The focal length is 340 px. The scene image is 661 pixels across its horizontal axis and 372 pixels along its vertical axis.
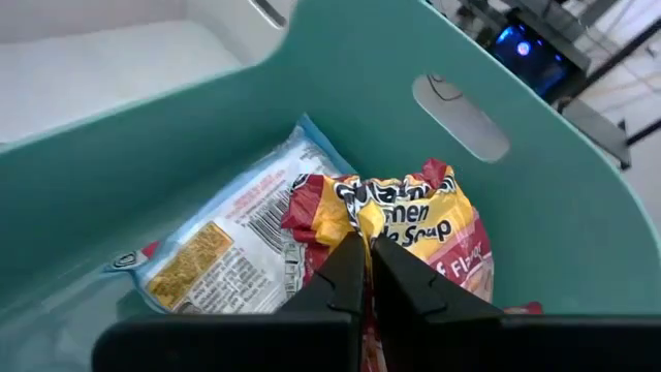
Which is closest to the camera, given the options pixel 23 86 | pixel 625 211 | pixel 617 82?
pixel 625 211

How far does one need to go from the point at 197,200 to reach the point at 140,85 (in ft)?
0.35

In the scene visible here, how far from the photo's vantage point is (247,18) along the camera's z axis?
236mm

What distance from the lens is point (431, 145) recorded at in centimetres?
18.1

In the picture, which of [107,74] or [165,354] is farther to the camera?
[107,74]

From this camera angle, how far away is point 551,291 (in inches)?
5.81

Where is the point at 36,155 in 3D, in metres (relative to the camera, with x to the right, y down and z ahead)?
(-0.101, -0.011, 0.113)

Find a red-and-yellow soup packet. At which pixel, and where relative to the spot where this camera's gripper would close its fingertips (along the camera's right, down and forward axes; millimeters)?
(414, 223), offset (18, -6, 7)

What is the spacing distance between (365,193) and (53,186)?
0.384ft

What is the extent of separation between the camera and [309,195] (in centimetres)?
11.7

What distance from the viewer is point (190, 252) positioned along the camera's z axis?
5.64 inches

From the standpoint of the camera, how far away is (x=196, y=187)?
18.9cm

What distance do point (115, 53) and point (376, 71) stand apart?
7.66 inches

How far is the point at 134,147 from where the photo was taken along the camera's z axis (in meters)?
0.14

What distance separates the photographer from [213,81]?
0.507 ft

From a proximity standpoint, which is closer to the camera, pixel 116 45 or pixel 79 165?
pixel 79 165

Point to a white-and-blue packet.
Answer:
[223, 253]

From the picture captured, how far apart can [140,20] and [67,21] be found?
0.159 feet

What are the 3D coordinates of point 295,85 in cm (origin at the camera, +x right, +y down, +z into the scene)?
(-2.1, -6.0, 19.3)
